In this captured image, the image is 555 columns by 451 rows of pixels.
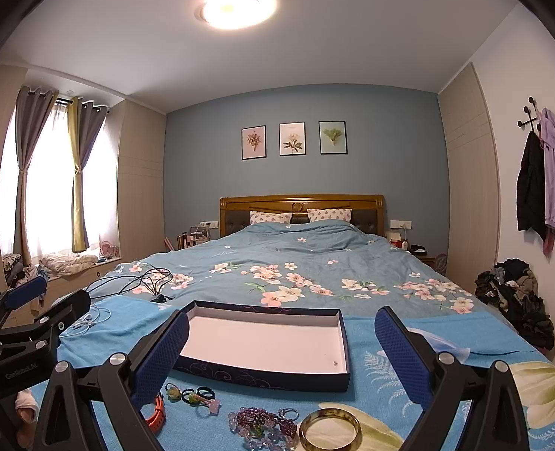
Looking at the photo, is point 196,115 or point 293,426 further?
point 196,115

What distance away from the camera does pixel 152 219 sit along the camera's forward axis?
2663mm

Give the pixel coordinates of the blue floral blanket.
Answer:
(468, 414)

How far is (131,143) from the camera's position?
87.62 inches

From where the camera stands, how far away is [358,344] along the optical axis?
1.027ft

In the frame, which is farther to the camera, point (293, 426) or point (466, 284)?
point (466, 284)

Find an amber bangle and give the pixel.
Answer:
(330, 432)

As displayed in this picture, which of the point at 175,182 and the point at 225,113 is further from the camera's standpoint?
the point at 175,182

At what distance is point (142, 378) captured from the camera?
5.6cm

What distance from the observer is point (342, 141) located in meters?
2.319

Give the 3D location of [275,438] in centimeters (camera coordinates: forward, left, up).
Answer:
(14.8, 0.3, -20.1)

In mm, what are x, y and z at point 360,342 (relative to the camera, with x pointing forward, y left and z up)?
(317, -134, -185)

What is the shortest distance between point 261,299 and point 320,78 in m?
2.518

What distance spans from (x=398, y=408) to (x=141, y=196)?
9.831 ft

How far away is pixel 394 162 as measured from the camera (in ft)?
7.228

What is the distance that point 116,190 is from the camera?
208.1 cm

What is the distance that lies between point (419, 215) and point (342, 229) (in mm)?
1016

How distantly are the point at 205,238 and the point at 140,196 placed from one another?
39.32 inches

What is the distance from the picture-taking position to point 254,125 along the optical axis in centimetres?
253.1

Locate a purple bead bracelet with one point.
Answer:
(261, 422)
